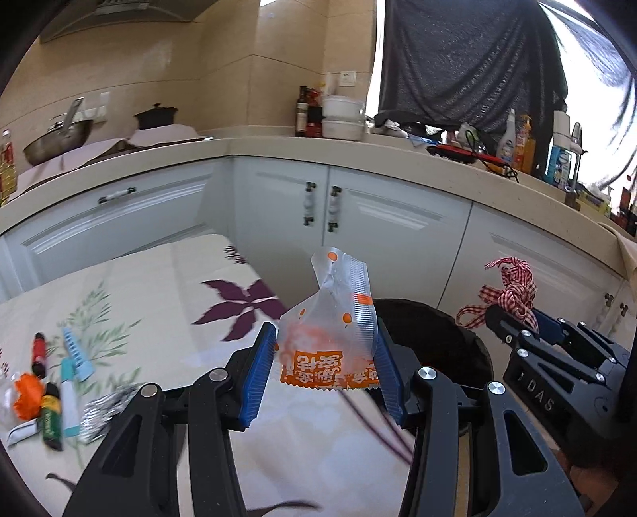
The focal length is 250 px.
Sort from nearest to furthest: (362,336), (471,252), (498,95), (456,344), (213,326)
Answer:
(362,336) < (213,326) < (456,344) < (471,252) < (498,95)

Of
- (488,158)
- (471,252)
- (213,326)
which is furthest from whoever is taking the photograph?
(488,158)

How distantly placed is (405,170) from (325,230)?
0.27 m

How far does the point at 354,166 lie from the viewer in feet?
1.64

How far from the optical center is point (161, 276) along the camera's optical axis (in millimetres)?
303

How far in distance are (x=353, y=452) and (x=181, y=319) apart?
0.717ft

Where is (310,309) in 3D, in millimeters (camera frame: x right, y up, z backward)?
(-5, -19, -106)

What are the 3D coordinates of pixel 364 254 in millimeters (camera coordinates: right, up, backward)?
(105, 30, -598)

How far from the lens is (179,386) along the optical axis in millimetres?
167

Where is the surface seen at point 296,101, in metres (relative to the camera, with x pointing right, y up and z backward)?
(-0.117, 0.742, -0.910)

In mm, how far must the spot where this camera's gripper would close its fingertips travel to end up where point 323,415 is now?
88

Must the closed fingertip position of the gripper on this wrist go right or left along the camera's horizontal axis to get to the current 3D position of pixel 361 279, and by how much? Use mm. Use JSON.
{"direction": "right", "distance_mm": 18}

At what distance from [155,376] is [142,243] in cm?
58.8

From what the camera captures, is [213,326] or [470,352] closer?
[213,326]

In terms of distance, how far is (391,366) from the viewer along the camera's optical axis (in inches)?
3.23

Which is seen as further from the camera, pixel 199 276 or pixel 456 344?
pixel 456 344

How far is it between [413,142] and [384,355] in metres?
1.00

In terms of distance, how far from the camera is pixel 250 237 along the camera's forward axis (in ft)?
2.76

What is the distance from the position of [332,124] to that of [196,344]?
965mm

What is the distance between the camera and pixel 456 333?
14.07 inches

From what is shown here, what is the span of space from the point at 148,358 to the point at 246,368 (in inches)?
7.21

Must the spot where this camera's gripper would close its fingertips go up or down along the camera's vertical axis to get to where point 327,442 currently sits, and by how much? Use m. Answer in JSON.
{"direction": "down", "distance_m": 0.093}

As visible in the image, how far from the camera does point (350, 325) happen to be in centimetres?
10.2

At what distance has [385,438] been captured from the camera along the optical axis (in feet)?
0.48

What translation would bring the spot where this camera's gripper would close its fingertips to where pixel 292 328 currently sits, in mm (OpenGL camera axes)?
(-13, 7, 22)

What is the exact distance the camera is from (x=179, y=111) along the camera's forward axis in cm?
89.7

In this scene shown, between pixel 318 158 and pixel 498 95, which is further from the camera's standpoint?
pixel 498 95
